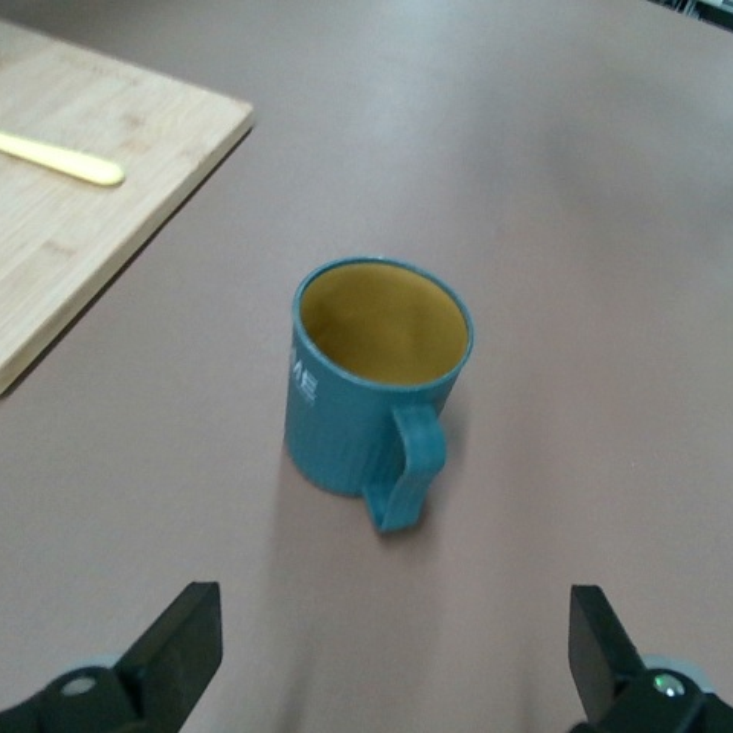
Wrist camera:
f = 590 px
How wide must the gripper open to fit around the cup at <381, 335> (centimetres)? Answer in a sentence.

For the cup at <381, 335>, the width is 6.9cm.

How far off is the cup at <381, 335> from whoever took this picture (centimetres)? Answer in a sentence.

The camera is separated from the cup at <381, 335> by 31.4cm.

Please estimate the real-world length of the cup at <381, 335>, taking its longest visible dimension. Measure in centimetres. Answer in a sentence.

The actual length of the cup at <381, 335> is close to 12.1cm.

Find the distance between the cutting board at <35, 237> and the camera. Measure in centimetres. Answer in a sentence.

From the lens, the cutting board at <35, 237> is about 34.4cm away.

